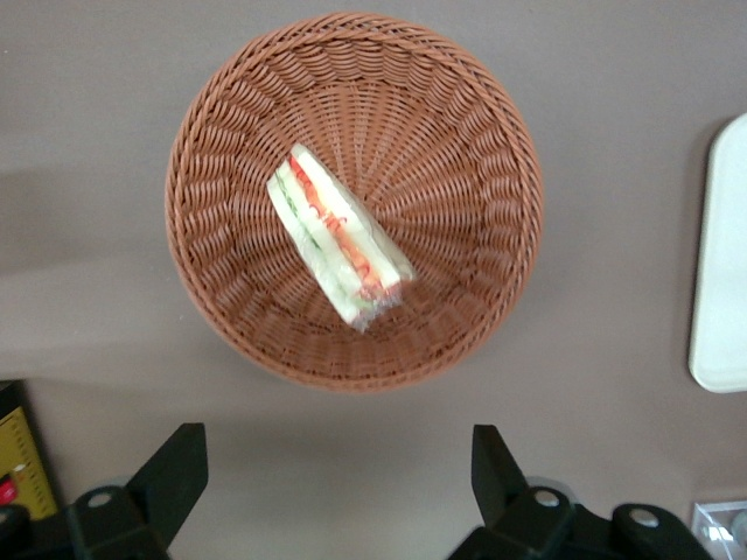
(1) Which side would I find the sandwich on relative to my fingers, left or right?
Solution: left
(2) Work out where to send the fingers, relative to themselves, to reach the cream tray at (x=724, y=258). Report lengths in centimeters. Round it.
Solution: 34 cm right, 3 cm up and 26 cm forward
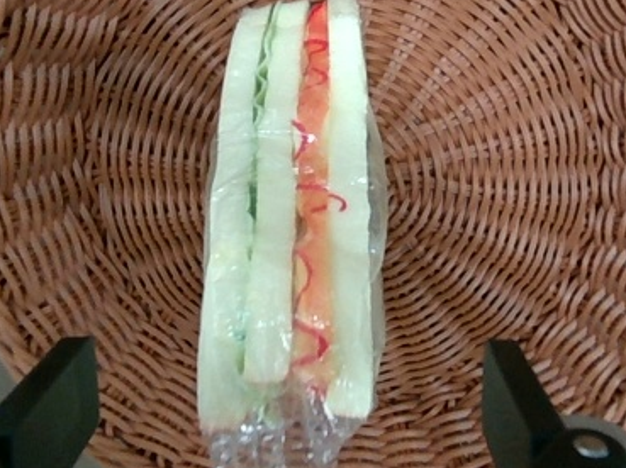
(3) Which side would I find the basket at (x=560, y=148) on relative to my fingers, left or right?
Solution: right
(4) Work out where to send the fingers, relative to themselves, to reach the sandwich. Report lengths in centimeters. Round it.
Solution: 0 cm left, 2 cm up and 3 cm forward
